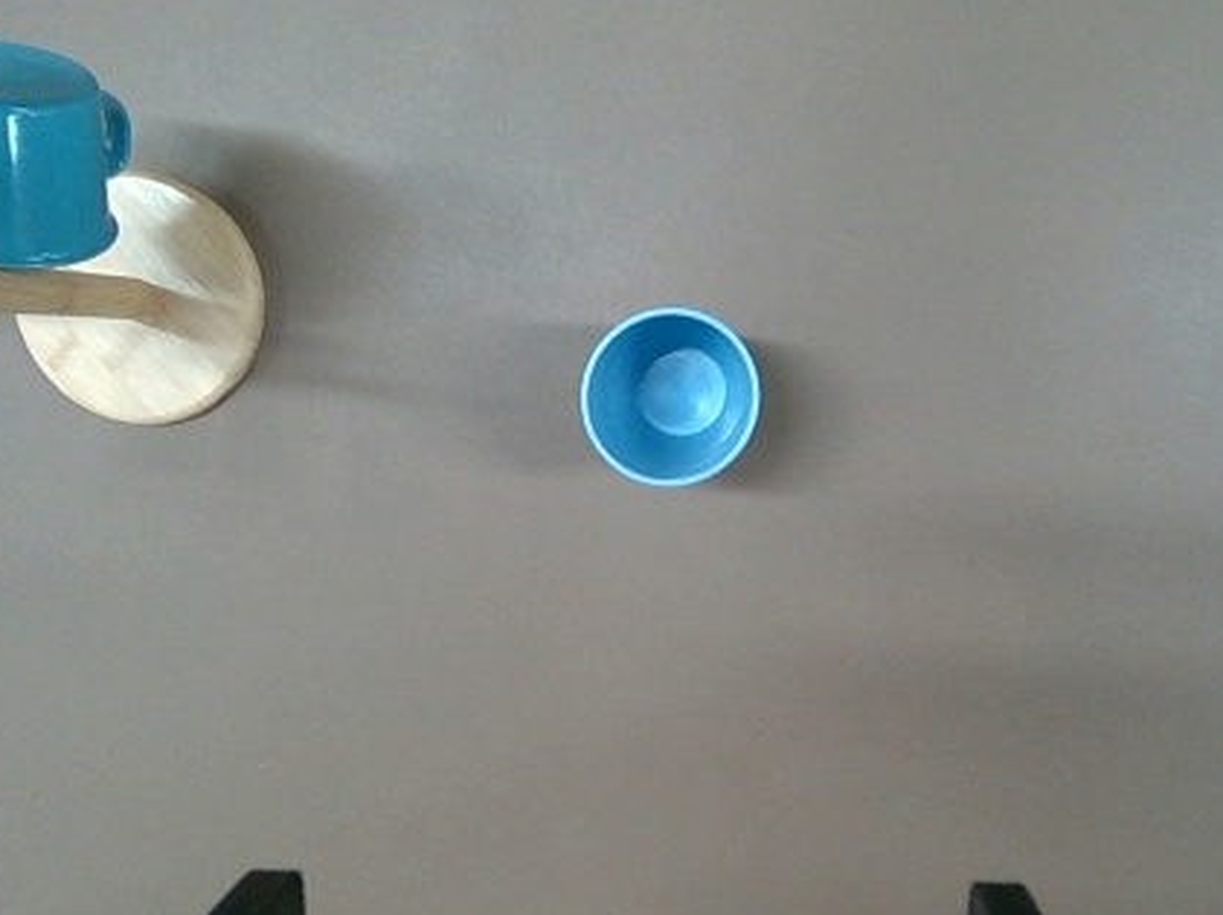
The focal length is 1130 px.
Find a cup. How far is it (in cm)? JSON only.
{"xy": [24, 137], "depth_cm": 43.7}
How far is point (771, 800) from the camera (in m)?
0.636
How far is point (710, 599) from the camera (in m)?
0.619
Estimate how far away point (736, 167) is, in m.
0.585
